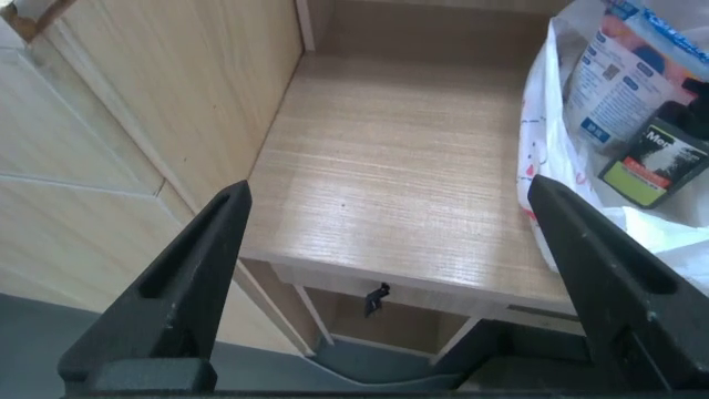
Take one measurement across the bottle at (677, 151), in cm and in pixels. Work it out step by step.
Actual size ≈ 6.1 cm
Endpoints: (646, 123), (699, 172)
Size in pixels = √((699 - 646)² + (172 - 123)²) = 72 px
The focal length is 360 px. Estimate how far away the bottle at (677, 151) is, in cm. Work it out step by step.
Depth = focal length × actual size / size in pixels = 360 × 6.1 / 72 = 30.5 cm
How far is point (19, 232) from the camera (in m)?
0.390
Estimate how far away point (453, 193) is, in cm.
37.9
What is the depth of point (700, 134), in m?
0.290
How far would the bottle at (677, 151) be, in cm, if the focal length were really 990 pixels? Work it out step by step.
Depth = focal length × actual size / size in pixels = 990 × 6.1 / 72 = 83.9 cm
